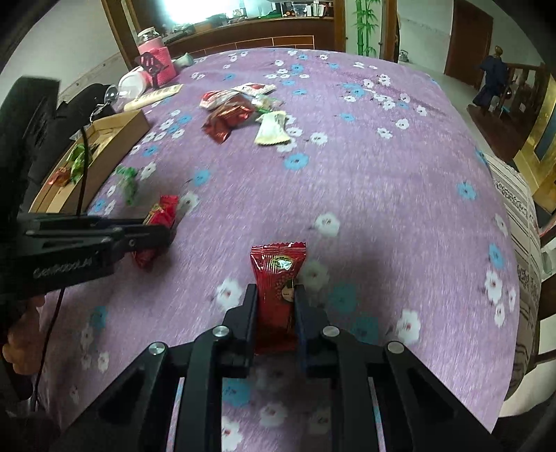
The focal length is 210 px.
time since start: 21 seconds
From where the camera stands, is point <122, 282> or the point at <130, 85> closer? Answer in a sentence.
Of point <122, 282> and the point at <130, 85>, the one in front from the camera's view is point <122, 282>.

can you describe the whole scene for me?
a table with a purplish flower-patterned cloth fills most of the view, with small wrapped packets scattered on it and a box of more packets at the left. a black gripper is around a red packet near the front, and another black gripper at the left is by a second red one. there's a pink bottle at the far end, and chairs and other furniture around the room.

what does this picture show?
black grippers handling small red packets on a table covered with a flower-patterned cloth.

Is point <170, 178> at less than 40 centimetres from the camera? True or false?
true

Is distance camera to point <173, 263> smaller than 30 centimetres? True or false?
true

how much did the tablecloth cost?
i can't tell its price from a photo.

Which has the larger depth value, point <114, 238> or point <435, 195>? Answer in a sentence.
Between point <114, 238> and point <435, 195>, the greater distance from the camera belongs to point <435, 195>.

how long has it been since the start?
21 seconds

